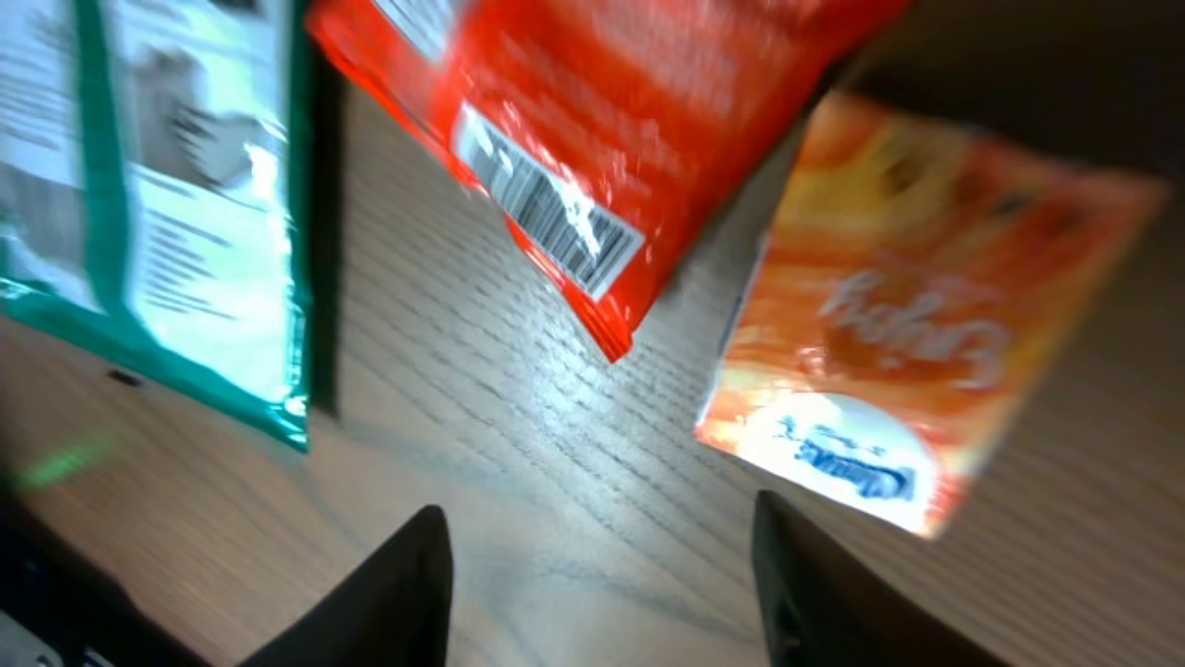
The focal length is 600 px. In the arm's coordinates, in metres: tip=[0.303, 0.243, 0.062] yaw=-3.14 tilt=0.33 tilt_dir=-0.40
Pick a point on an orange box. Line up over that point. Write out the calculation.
Orange box: at (948, 241)
Going straight down, the gripper lands at: (669, 388)
Offset right in the picture ≈ 0.053 m
Offset up in the picture ≈ 0.045 m
Picture right, in the arm's axes = (cos(yaw), sin(yaw)) = (cos(-3.14), sin(-3.14)) = (-1.000, -0.002)
Picture up, in the arm's axes = (-sin(yaw), cos(yaw)) = (0.002, -1.000)
Move = offset right × picture right + offset up × picture up = 0.053 × (-1.000, -0.002) + 0.045 × (0.002, -1.000) = (-0.053, -0.045) m
Goal = tip + move = (0.303, 0.243) + (-0.053, -0.045) = (0.250, 0.198) m
Distance to move = √((-0.053)² + (-0.045)²) = 0.070 m
Already lined up (within 0.02 m)? 0.070 ≥ 0.02, so no
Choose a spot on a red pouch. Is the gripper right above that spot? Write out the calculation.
Red pouch: at (602, 110)
Going straight down, the gripper lands at: (669, 388)
Offset right in the picture ≈ -0.010 m
Offset up in the picture ≈ 0.067 m
Picture right, in the arm's axes = (cos(yaw), sin(yaw)) = (cos(-3.14), sin(-3.14)) = (-1.000, -0.002)
Picture up, in the arm's axes = (-sin(yaw), cos(yaw)) = (0.002, -1.000)
Move = offset right × picture right + offset up × picture up = -0.010 × (-1.000, -0.002) + 0.067 × (0.002, -1.000) = (0.010, -0.067) m
Goal = tip + move = (0.303, 0.243) + (0.010, -0.067) = (0.313, 0.176) m
Distance to move = √(0.010² + (-0.067)²) = 0.068 m
Lined up (within 0.02 m)? 0.068 ≥ 0.02, so no
